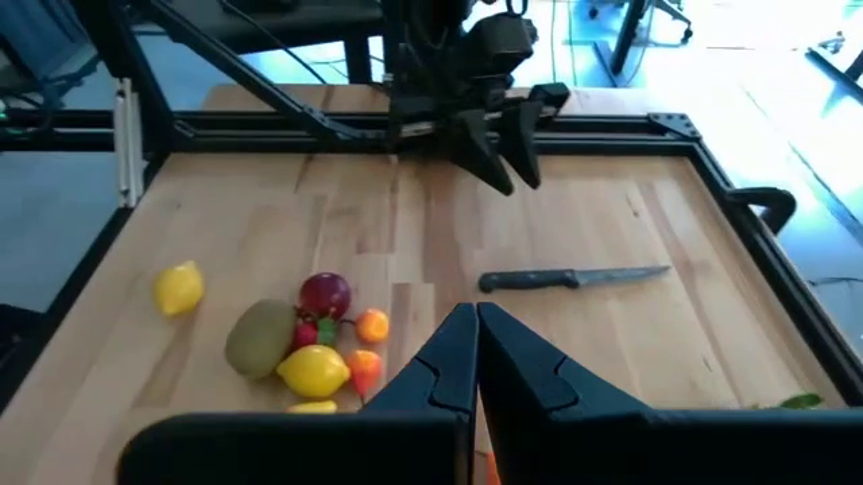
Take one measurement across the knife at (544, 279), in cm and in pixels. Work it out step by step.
Actual span ≈ 19.9 cm
Opposite edges: (479, 283), (659, 274)
Span in pixels = √((659 - 479)² + (283 - 274)²) = 180 px
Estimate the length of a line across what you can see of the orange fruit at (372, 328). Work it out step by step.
Actual span ≈ 3.0 cm
Opposite edges: (372, 309), (372, 342)
Span in pixels = 342 - 309 = 33 px
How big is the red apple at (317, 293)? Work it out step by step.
Actual span ≈ 4.5 cm
Opposite edges: (299, 291), (349, 298)
Span in pixels = √((349 - 299)² + (298 - 291)²) = 50 px
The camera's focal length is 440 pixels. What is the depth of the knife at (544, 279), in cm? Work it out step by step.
Depth = focal length · actual span / span in pixels = 440 · 19.9 / 180 = 48.6 cm
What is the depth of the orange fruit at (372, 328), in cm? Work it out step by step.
Depth = focal length · actual span / span in pixels = 440 · 3.0 / 33 = 40.0 cm
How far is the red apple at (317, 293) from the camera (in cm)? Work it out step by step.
Depth = focal length · actual span / span in pixels = 440 · 4.5 / 50 = 39.6 cm
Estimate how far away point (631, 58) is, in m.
2.613
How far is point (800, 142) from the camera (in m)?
2.088
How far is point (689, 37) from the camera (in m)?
2.793
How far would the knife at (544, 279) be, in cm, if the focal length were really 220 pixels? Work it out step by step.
Depth = focal length · actual span / span in pixels = 220 · 19.9 / 180 = 24.3 cm
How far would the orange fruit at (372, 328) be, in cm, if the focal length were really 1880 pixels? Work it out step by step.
Depth = focal length · actual span / span in pixels = 1880 · 3.0 / 33 = 170.9 cm
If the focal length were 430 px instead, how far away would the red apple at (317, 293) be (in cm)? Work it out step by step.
Depth = focal length · actual span / span in pixels = 430 · 4.5 / 50 = 38.7 cm
